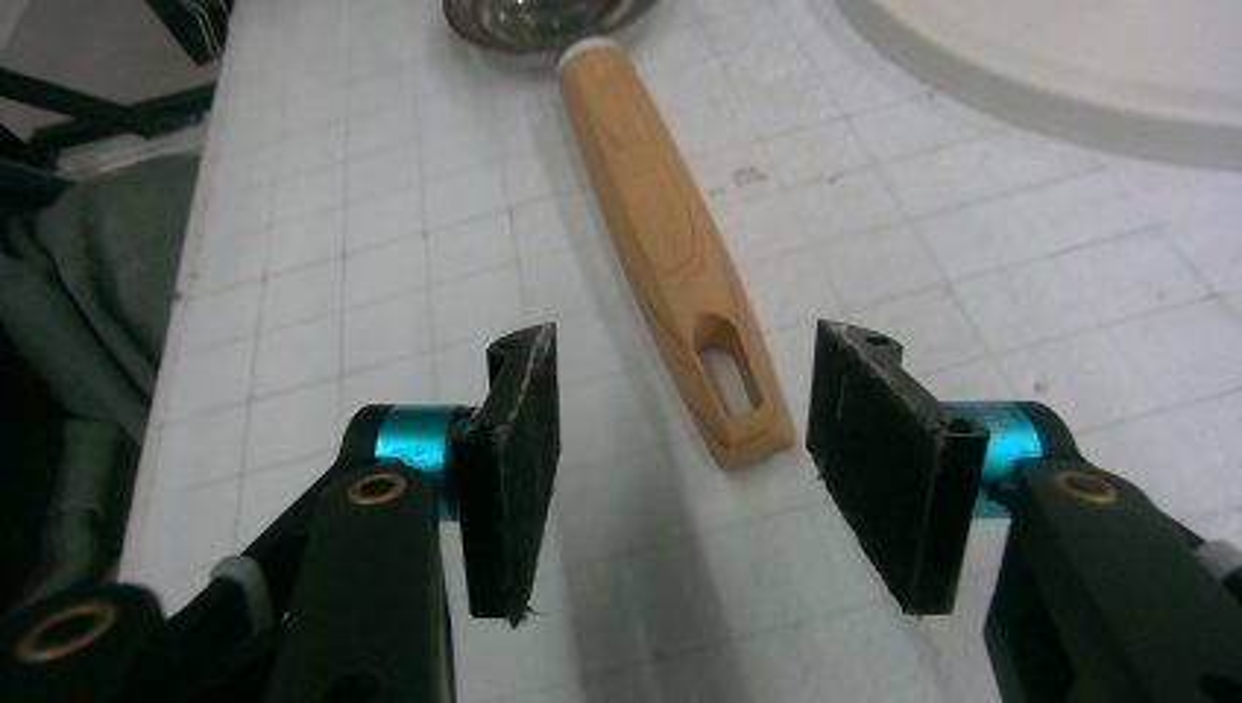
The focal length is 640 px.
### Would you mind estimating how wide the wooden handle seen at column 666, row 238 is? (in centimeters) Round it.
2 cm

